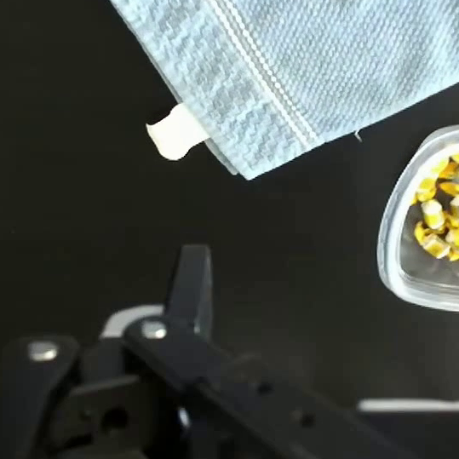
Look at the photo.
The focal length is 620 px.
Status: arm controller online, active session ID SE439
Can you tell how far the white tag @ column 177, row 133 is from the camera? -> Around 474 mm.
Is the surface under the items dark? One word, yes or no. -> Yes
Does the white tag @ column 177, row 133 fit in 20 mm of space side to side? -> Nope.
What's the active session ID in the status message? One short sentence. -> The active session ID is SE439.
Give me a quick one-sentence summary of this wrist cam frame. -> A black gripper is over a dark surface with a folded light blue cloth at the top and a clear container of small yellow and white pieces at the right edge.
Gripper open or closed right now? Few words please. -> Can't tell from this view
